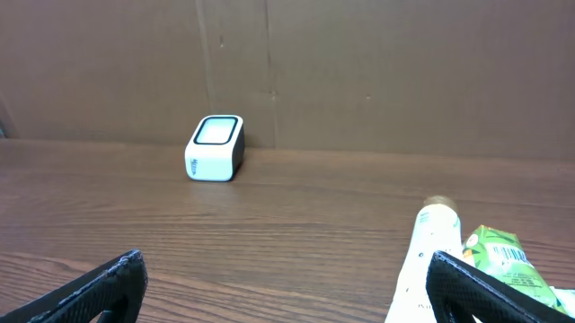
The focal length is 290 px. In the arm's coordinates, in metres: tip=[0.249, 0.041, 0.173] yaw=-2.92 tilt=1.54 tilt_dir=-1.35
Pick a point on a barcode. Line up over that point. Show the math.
Barcode: pixel (508, 252)
Going straight down, the gripper lands: below the picture
Offset right in the picture ~ 0.200 m
Offset up in the picture ~ 0.134 m
Picture right, in the arm's axes = (cos(yaw), sin(yaw)) = (cos(-2.92), sin(-2.92)) = (-0.976, -0.220)
Picture up, in the arm's axes = (-sin(yaw), cos(yaw)) = (0.220, -0.976)
Move = offset right * picture right + offset up * picture up = 0.200 * (-0.976, -0.220) + 0.134 * (0.220, -0.976) = (-0.166, -0.175) m
Target = tip + move = (0.249, 0.041) + (-0.166, -0.175) = (0.083, -0.134) m
Distance to move = sqrt((-0.166)**2 + (-0.175)**2) = 0.241 m
Lined up before the move (within 0.02 m)? 0.241 >= 0.02, so no
